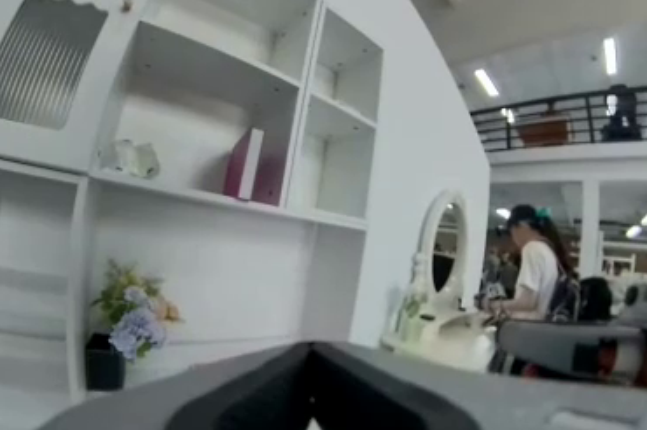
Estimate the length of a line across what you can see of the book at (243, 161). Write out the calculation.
Physical size ≈ 15.9 cm
Opposite edges: (236, 199), (249, 130)
Size in pixels = √((249 − 236)² + (199 − 130)²) = 70 px
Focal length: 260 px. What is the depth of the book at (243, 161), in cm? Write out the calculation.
Distance from the camera = focal length × physical size ÷ size in pixels = 260 × 15.9 ÷ 70 = 59.1 cm
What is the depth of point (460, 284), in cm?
157.6
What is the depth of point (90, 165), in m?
0.389
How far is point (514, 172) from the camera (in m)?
2.965
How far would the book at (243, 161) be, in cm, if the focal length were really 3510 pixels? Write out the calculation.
Distance from the camera = focal length × physical size ÷ size in pixels = 3510 × 15.9 ÷ 70 = 797.3 cm
